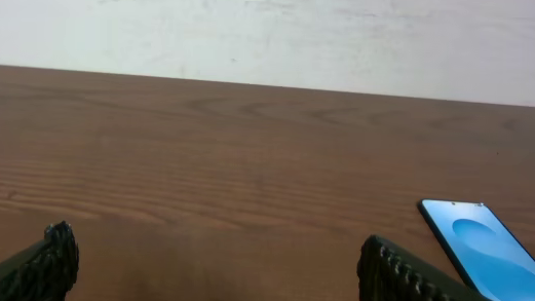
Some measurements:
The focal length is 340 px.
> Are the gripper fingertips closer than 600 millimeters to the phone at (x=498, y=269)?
yes
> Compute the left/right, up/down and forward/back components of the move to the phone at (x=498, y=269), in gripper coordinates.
245 millimeters to the right, 158 millimeters down, 138 millimeters forward
